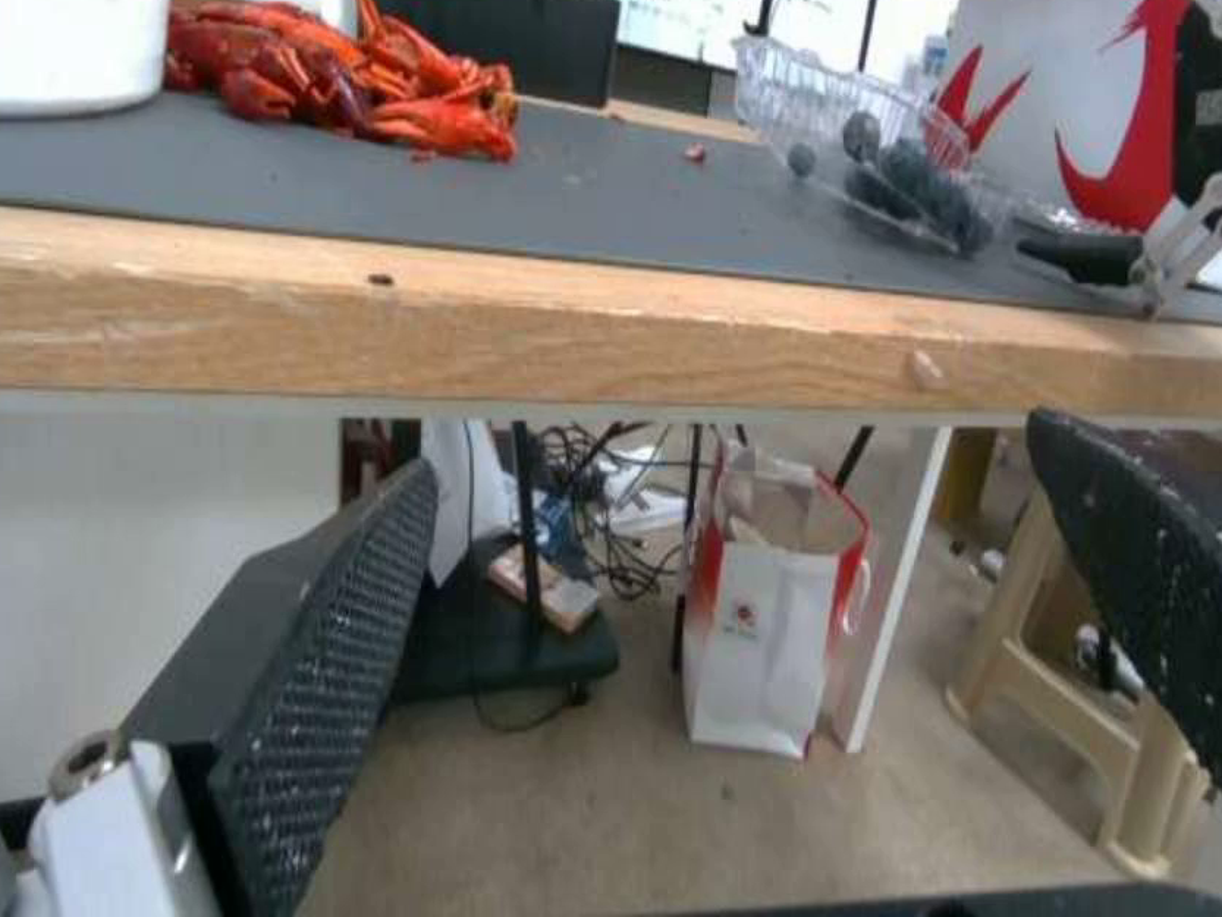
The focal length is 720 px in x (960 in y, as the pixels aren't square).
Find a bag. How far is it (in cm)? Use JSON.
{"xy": [778, 581], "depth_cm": 112.3}
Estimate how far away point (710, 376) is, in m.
0.229
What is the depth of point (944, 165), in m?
0.375
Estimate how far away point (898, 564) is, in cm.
113.0
